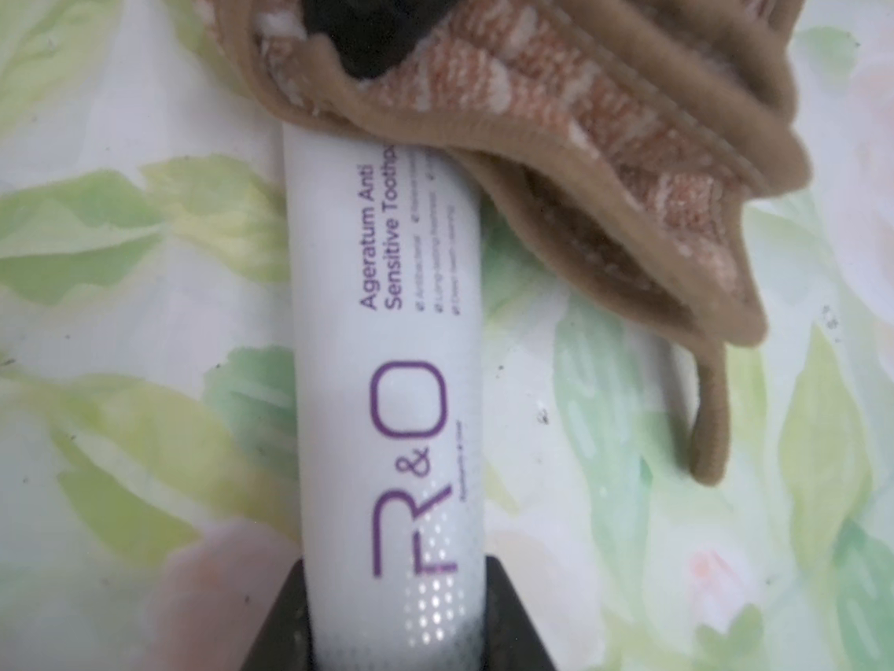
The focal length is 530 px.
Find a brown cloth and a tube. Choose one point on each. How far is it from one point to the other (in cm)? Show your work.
Brown cloth: pixel (604, 86), depth ~ 8.5 cm
Tube: pixel (384, 221), depth ~ 9.0 cm
Gap in the image plane ~ 4.1 cm
Depth gap = 9.0 - 8.5 = 0.5 cm
Total distance = sqrt(gap in the image plane**2 + depth gap**2) = sqrt(4.1**2 + 0.5**2) = 4.1 cm
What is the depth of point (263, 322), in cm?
10.0
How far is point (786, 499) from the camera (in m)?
0.118
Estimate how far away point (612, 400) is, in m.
0.113
